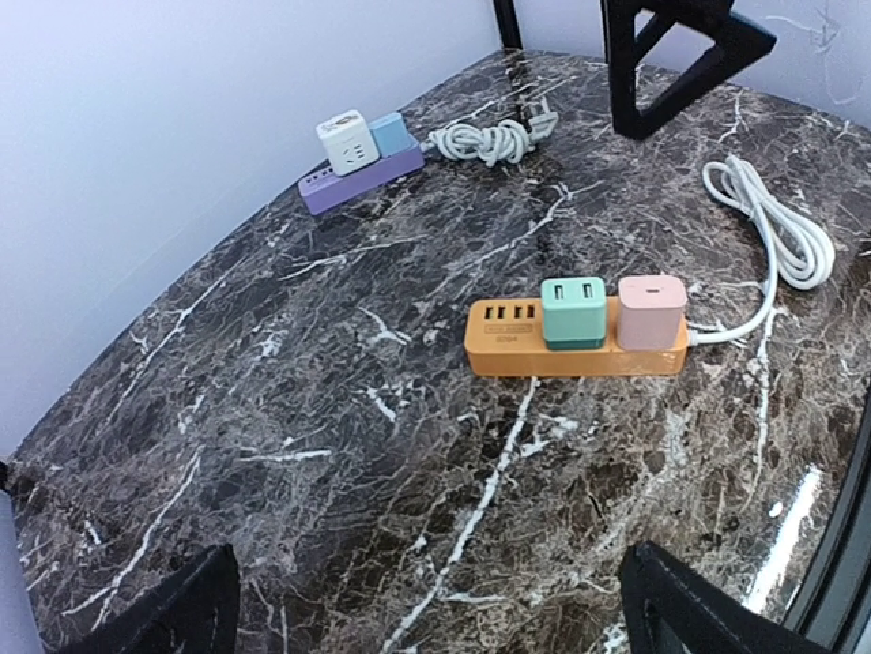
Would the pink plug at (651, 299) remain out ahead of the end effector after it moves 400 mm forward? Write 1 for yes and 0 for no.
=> 0
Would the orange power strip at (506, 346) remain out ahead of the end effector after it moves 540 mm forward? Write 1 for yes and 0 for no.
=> 0
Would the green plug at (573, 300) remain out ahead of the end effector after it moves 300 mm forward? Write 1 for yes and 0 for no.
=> 0
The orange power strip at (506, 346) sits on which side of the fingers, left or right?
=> right
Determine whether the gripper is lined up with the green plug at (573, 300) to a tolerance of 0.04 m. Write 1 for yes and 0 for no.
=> 0
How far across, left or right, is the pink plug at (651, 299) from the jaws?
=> 5.3 in to the right
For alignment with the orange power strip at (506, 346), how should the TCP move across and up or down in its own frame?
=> 2.1 in to the right, 2.1 in down
